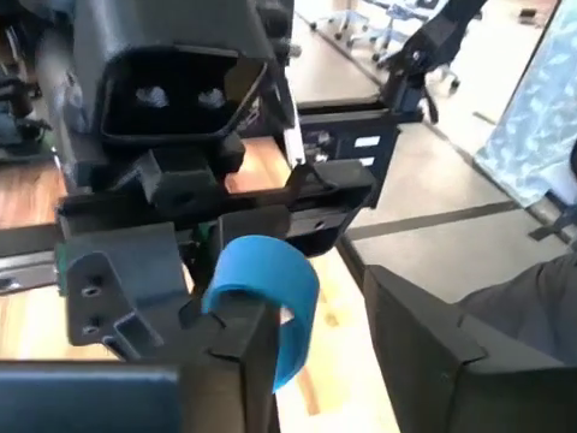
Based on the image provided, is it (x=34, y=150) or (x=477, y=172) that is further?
(x=477, y=172)

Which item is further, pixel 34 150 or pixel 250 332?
pixel 34 150

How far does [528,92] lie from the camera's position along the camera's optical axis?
2.064m

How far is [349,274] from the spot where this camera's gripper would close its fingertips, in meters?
0.317

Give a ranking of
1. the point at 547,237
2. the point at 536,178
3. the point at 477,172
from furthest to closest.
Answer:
the point at 477,172, the point at 536,178, the point at 547,237

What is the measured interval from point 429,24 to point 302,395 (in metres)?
0.560

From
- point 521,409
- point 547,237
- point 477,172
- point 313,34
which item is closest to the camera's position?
point 521,409

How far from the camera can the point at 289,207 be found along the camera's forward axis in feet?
0.542

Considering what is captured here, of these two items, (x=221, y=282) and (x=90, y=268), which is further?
(x=90, y=268)

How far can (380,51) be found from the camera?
11.683 feet

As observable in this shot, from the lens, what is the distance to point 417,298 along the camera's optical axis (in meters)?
0.082

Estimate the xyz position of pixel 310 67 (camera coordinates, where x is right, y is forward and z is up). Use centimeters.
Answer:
(18.0, 317.6, 120.9)

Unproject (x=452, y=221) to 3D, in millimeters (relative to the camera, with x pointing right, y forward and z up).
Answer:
(779, 1847, -26)

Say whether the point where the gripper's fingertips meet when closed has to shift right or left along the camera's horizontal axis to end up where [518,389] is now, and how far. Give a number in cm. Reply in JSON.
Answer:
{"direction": "right", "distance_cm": 1.8}

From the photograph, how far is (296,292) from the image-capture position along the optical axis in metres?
0.092

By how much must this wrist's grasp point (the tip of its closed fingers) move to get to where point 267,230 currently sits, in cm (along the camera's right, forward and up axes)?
(-1.7, 3.0, 1.5)

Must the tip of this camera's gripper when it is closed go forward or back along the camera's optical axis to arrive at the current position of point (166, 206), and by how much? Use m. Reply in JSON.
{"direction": "forward", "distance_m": 0.022}

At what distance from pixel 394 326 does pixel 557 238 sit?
2136 millimetres

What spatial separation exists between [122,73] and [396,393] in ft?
0.338

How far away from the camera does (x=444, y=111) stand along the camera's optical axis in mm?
2826

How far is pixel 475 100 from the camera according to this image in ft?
9.890

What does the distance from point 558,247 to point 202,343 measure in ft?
6.963

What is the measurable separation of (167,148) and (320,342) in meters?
0.270

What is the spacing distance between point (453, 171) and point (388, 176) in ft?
1.344

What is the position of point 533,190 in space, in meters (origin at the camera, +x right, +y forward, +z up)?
(1.285, 2.035, 0.136)

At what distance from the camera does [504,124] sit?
7.275 ft

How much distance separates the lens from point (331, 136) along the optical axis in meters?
0.666
